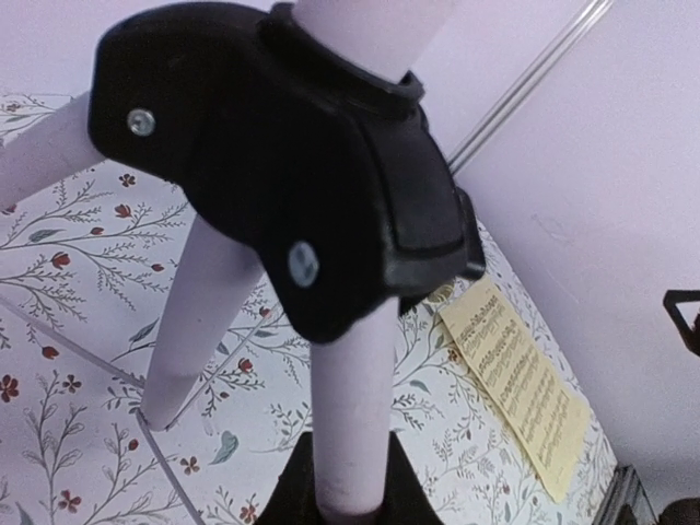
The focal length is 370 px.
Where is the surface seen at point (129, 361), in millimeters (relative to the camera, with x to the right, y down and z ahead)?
(-147, 70, 217)

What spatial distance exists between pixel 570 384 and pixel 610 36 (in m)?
0.638

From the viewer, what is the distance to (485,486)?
12.13 inches

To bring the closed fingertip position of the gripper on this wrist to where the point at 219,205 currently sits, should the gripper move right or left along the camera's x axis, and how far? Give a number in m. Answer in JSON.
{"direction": "left", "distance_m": 0.017}

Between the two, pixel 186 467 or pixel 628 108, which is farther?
pixel 628 108

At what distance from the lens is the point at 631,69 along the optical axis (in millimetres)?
477

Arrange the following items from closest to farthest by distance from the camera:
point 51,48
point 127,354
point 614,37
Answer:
point 127,354 < point 51,48 < point 614,37

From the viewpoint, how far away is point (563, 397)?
1.588ft

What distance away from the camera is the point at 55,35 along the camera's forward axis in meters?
0.252

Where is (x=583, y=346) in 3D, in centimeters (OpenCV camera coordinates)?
(44.3, 16.5, 59.1)

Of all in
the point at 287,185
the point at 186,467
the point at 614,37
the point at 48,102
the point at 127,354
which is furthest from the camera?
the point at 614,37

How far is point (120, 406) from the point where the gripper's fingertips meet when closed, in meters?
0.183

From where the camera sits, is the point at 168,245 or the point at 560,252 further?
the point at 560,252

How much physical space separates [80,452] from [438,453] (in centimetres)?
29.0

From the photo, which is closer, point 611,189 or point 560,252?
point 611,189

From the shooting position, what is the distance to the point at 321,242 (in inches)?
1.59

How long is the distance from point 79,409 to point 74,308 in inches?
2.84

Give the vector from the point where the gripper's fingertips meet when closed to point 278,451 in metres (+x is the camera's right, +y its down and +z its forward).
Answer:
(-0.049, 0.085, 0.143)

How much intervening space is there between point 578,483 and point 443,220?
553 mm

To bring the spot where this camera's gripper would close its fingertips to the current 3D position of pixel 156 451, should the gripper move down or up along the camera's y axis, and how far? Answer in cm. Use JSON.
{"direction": "down", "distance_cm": 6.9}

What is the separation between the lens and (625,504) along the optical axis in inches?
15.83

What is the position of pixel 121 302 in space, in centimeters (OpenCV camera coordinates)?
(-16.5, 3.2, 23.8)

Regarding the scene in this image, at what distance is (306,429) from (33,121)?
393 millimetres

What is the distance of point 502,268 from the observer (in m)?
0.618

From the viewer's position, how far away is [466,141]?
0.740 m

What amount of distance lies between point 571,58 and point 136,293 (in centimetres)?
78.8

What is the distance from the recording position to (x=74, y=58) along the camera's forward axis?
0.938 ft
